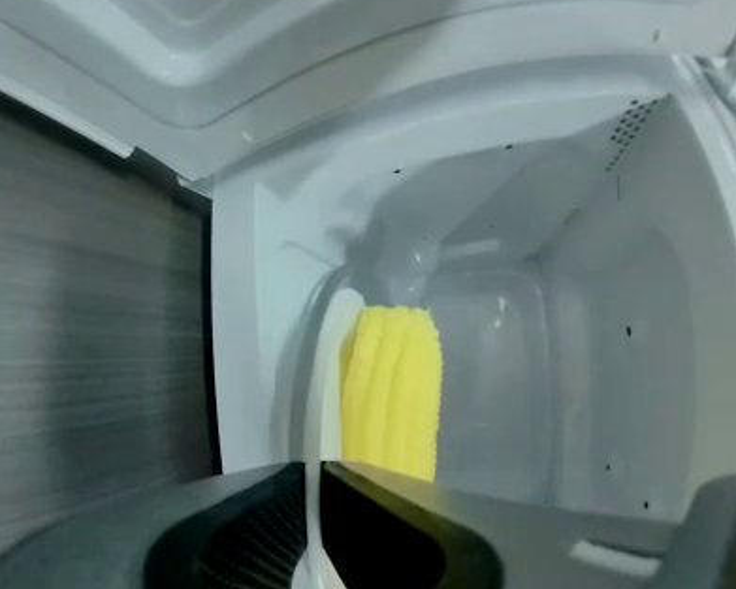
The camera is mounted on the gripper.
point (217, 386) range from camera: 4.3 in
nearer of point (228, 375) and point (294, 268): point (228, 375)
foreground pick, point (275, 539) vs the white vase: not found
